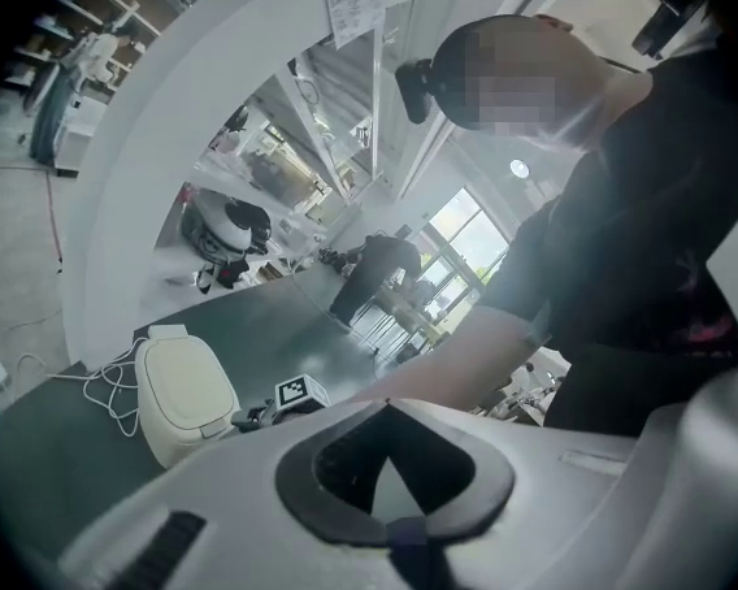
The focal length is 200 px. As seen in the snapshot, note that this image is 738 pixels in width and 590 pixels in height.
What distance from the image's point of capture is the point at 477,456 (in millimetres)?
47

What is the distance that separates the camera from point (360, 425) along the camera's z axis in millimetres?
76

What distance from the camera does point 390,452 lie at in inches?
3.57

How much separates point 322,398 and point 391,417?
0.271 m

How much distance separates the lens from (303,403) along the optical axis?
286mm

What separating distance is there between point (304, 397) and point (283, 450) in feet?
0.889

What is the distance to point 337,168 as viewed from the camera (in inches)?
44.06

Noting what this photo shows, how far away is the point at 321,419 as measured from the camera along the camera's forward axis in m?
0.079

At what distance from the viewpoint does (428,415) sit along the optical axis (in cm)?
7.7

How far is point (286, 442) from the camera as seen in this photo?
60 millimetres

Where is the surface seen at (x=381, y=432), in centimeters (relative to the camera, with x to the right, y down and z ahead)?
(0.6, 7.1, 8.8)

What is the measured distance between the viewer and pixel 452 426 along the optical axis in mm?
66

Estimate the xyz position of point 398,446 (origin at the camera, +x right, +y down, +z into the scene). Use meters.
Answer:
(0.014, 0.079, 0.085)

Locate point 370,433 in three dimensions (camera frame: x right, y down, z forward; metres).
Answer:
(0.000, 0.067, 0.082)
